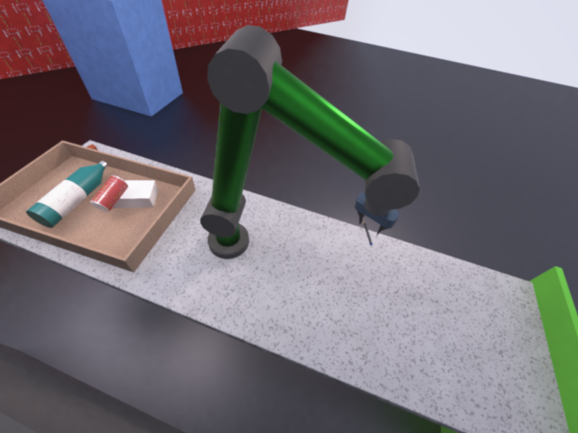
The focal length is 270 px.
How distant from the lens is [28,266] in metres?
1.521

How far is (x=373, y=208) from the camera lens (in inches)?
26.32

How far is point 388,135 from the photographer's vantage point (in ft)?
8.654

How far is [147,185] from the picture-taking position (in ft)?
3.420

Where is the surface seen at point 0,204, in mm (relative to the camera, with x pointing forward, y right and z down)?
(976, -1042, -42)

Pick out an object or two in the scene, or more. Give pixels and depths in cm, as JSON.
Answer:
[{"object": "box", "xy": [138, 195], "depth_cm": 100.6}, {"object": "bottle", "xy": [66, 195], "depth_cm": 95.4}, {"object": "can", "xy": [109, 193], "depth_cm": 94.4}]

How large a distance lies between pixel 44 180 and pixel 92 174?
0.242 m

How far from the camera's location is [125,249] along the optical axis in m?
0.920

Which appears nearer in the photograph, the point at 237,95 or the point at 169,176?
the point at 237,95

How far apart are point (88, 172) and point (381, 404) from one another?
1.583 metres

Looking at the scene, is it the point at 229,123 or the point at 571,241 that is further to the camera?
the point at 571,241

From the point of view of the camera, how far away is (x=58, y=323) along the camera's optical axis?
1.345 metres

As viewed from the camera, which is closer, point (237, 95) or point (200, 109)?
point (237, 95)

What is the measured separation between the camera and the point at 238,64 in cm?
44.0

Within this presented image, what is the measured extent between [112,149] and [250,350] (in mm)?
1154

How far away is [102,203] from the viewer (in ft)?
3.038

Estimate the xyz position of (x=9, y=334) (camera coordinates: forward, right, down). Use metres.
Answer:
(1.297, -1.342, 0.570)

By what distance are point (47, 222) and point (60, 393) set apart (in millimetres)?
543
